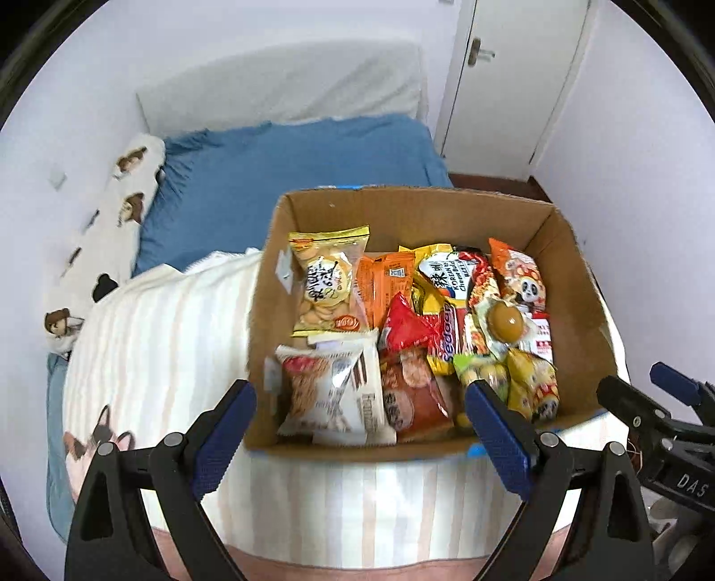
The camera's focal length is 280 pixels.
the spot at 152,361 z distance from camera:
0.291m
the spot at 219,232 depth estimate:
0.734m
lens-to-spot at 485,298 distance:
0.283m
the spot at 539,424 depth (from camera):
0.214m
